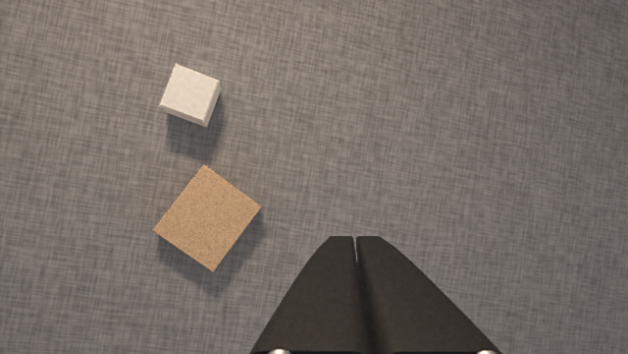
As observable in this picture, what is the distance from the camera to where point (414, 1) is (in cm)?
47.4

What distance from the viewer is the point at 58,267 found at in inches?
15.75

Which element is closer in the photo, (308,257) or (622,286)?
(308,257)

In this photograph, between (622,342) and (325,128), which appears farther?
(622,342)

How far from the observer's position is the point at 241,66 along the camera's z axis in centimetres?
43.5

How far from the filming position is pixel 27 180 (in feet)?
1.296

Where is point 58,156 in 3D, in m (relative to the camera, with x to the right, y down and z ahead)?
(-0.255, -0.020, 0.400)

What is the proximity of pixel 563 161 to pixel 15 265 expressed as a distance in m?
0.634

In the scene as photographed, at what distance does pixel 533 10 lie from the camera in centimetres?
50.6

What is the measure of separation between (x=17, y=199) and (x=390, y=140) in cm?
39.3

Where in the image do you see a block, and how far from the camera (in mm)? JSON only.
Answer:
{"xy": [190, 95], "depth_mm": 383}

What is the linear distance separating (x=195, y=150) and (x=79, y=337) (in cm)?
22.0

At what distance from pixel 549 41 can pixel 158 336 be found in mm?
579

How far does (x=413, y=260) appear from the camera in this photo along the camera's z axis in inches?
18.65

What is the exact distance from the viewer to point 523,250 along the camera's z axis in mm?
502

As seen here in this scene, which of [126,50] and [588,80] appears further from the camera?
[588,80]

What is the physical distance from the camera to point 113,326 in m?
0.410

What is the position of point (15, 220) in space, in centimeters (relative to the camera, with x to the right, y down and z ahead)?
(-29.3, 4.3, 39.3)

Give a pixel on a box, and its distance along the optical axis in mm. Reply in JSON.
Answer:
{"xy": [207, 218], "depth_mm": 400}
